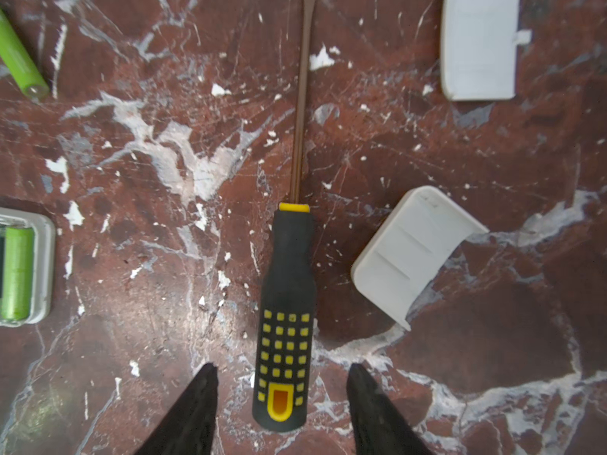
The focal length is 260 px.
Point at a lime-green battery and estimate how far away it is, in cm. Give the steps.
Pixel: (18, 272)
Opposite edges: (15, 320), (20, 226)
Size in pixels = √((20 - 15)² + (320 - 226)²) = 94 px
True size ≈ 4.5 cm
Distance from the camera = focal length × true size / size in pixels = 260 × 4.5 / 94 = 12.4 cm
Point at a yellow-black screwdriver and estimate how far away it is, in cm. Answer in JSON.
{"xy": [285, 315], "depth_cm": 10.8}
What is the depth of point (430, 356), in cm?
13.3
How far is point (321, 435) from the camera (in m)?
0.139
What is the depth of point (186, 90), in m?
0.124
